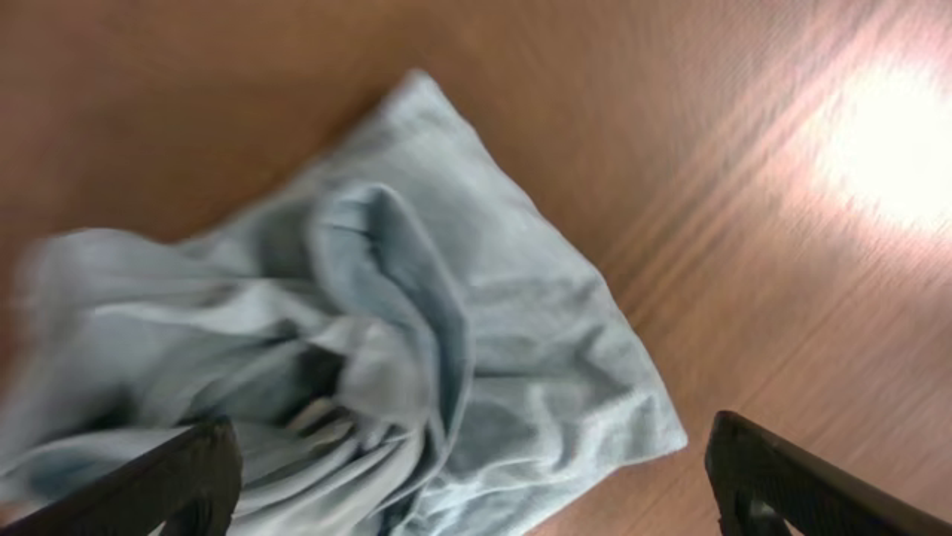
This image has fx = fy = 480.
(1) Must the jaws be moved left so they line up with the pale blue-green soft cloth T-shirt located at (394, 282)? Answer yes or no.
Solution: Yes
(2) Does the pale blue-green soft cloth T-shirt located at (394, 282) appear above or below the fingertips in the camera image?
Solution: Above
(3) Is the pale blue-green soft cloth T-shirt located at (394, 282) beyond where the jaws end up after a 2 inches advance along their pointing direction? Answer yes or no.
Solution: Yes
